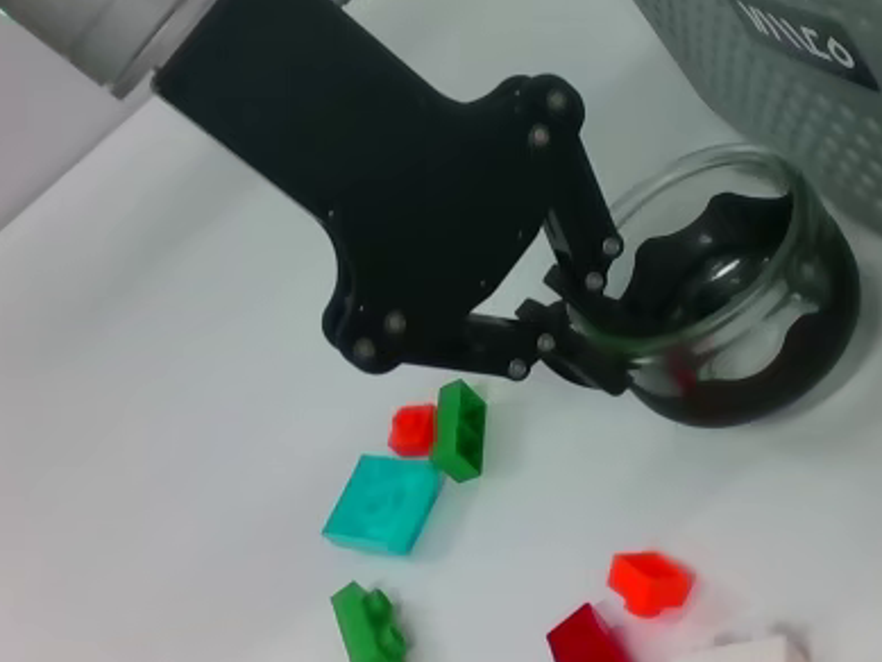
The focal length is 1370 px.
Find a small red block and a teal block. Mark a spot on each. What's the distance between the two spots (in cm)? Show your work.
Small red block: at (651, 583), depth ≈ 36.2 cm
Teal block: at (388, 497), depth ≈ 44.4 cm
Difference across the image ≈ 7.9 cm
Depth difference = 44.4 - 36.2 = 8.2 cm
Straight-line distance = sqrt(difference across the image^2 + depth difference^2) = sqrt(7.9^2 + 8.2^2) = 11.4 cm
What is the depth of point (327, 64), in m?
0.279
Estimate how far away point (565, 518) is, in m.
0.411
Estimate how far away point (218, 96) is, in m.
0.273
